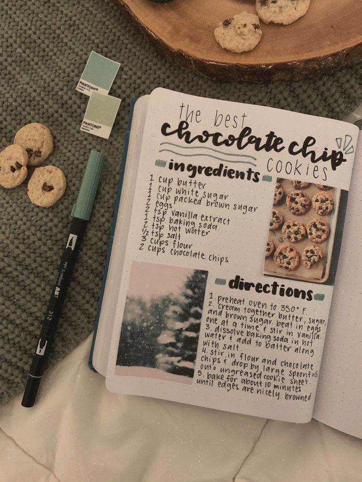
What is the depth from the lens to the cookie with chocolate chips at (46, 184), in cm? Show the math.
Opposite edges: (47, 165), (47, 208)
Actual size across the line of sight ≈ 4.5 cm
Apparent size = 208 - 165 = 43 px
Focal length ≈ 390 px
Depth = focal length * actual size / apparent size = 390 * 4.5 / 43 = 40.8 cm
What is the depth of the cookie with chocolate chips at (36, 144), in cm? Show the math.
Opposite edges: (21, 127), (44, 161)
Actual size across the line of sight ≈ 4.4 cm
Apparent size = sqrt((44 - 21)^2 + (161 - 127)^2) = 41 px
Depth = focal length * actual size / apparent size = 390 * 4.4 / 41 = 41.9 cm
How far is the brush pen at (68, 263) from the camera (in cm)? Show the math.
Opposite edges: (98, 153), (24, 406)
Actual size across the line of sight ≈ 27.7 cm
Apparent size = sqrt((98 - 24)^2 + (406 - 153)^2) = 264 px
Depth = focal length * actual size / apparent size = 390 * 27.7 / 264 = 40.9 cm
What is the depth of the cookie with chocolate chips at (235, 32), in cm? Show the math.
Opposite edges: (213, 32), (262, 32)
Actual size across the line of sight ≈ 4.7 cm
Apparent size = 262 - 213 = 49 px
Depth = focal length * actual size / apparent size = 390 * 4.7 / 49 = 37.4 cm
